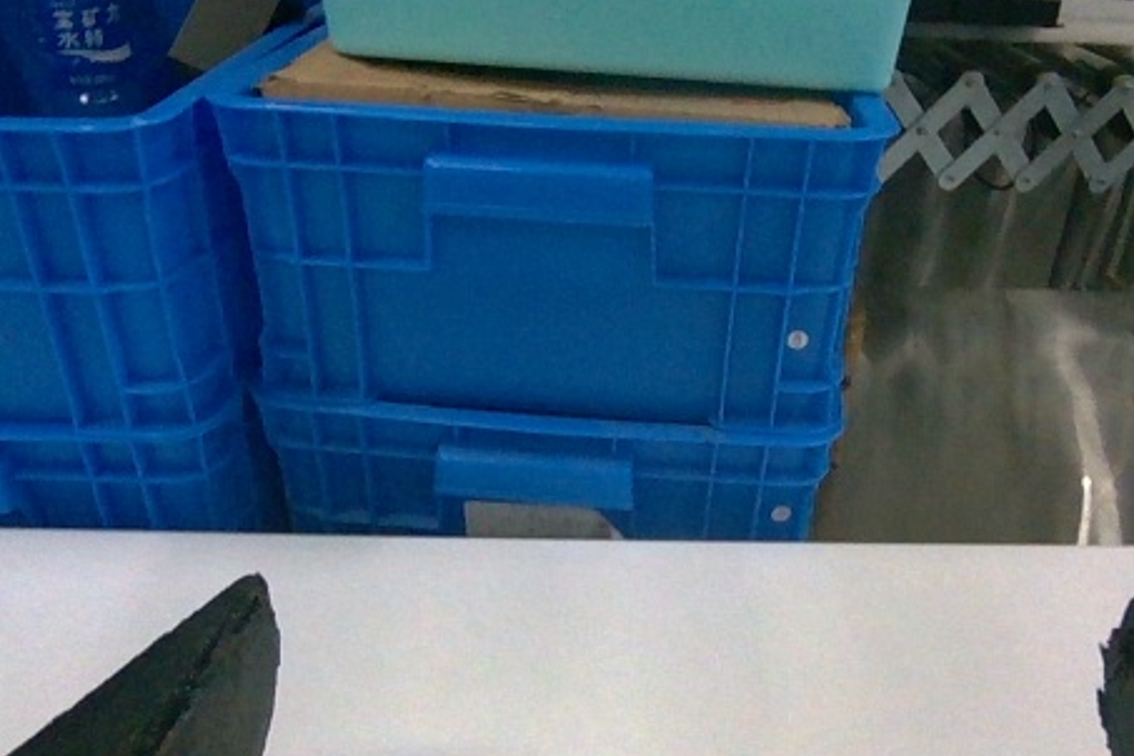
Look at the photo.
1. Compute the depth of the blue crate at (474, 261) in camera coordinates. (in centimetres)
Its depth is about 48.2 cm.
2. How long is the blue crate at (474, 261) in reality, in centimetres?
That's around 28.9 cm.
